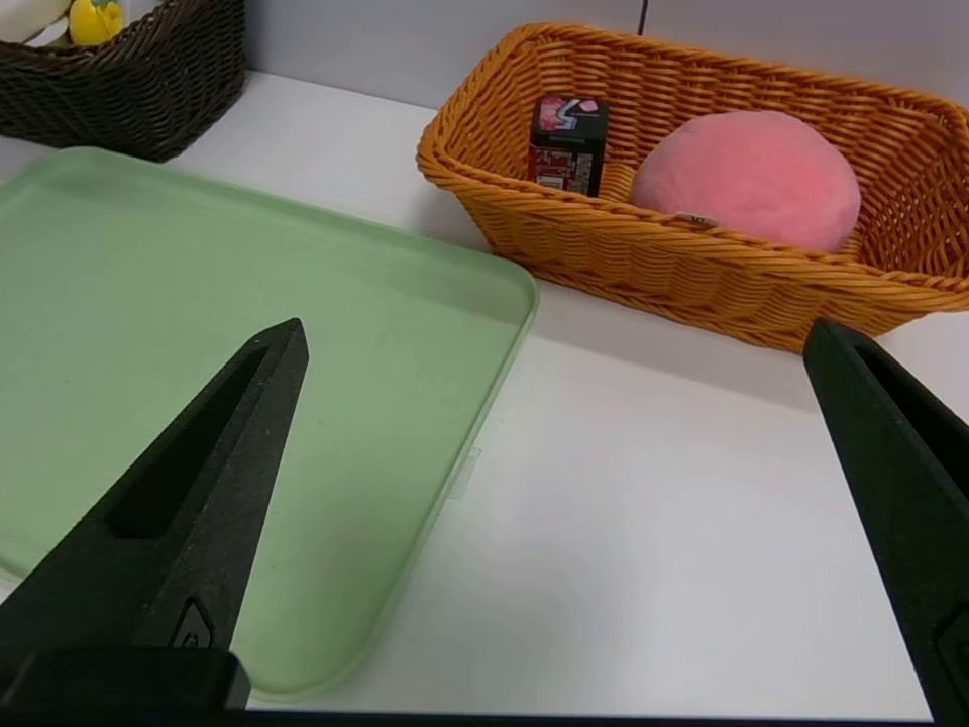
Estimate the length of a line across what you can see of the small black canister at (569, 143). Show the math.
True span ≈ 3.9 cm
Edge pixels: (530, 139), (604, 148)
Span in the image = √((604 - 530)² + (148 - 139)²) = 75 px
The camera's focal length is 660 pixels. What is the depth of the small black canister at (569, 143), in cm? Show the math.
Distance = focal length × true span / span in the image = 660 × 3.9 / 75 = 34.3 cm
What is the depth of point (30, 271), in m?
0.404
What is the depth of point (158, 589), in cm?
7.0
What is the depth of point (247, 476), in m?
0.097
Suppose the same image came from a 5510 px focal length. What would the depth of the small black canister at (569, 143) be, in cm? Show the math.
Distance = focal length × true span / span in the image = 5510 × 3.9 / 75 = 286.5 cm
